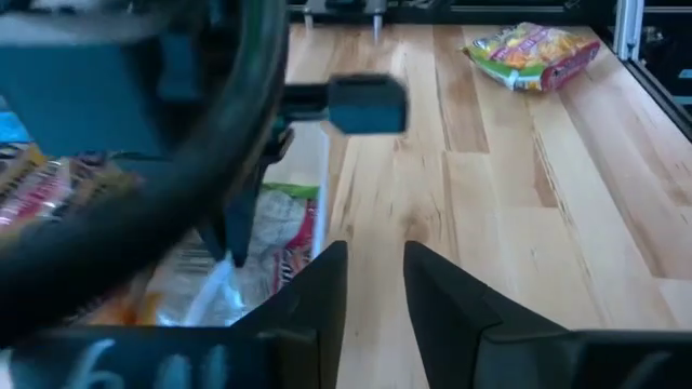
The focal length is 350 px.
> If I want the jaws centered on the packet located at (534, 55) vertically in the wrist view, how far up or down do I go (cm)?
up: 7.2 centimetres
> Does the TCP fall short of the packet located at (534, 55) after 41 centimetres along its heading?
no
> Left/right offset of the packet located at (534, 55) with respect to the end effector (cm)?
right: 19.0 centimetres
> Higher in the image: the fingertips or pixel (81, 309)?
the fingertips
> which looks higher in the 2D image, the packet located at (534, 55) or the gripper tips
the packet located at (534, 55)
